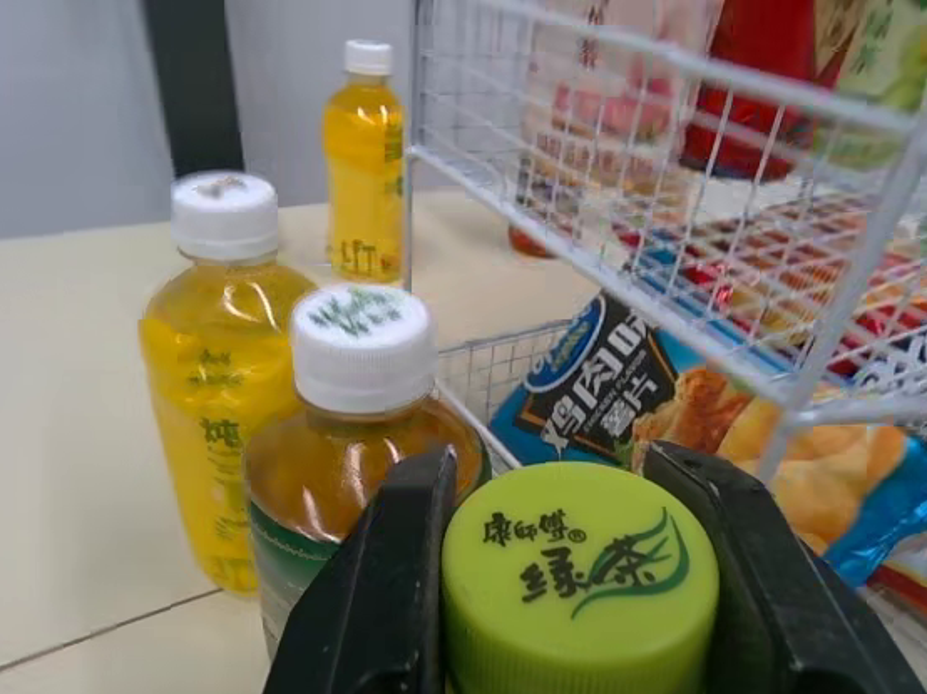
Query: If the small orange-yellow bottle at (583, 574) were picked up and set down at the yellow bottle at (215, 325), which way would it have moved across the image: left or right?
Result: left
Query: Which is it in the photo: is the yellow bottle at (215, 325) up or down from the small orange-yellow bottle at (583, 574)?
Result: up
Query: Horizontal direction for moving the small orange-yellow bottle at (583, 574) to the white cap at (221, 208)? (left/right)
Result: left
